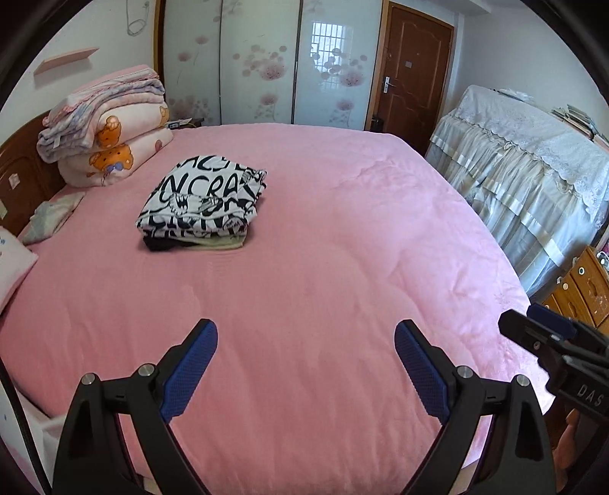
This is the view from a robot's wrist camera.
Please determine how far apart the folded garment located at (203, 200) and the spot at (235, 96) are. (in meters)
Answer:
Roughly 1.920 meters.
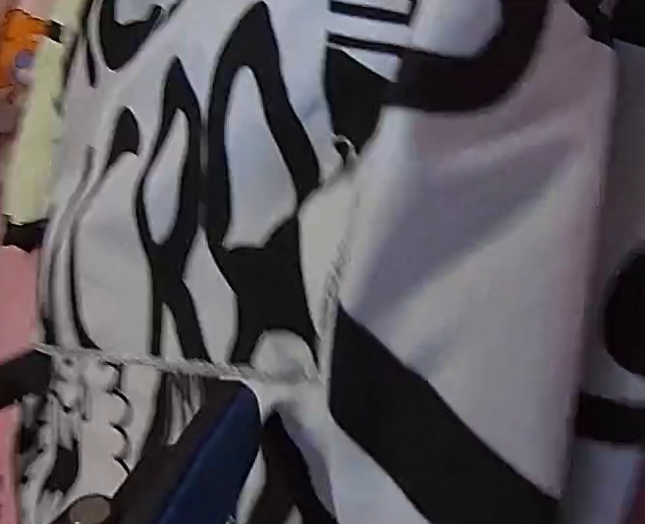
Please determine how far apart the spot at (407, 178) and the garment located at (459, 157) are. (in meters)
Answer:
Roughly 0.007 meters.
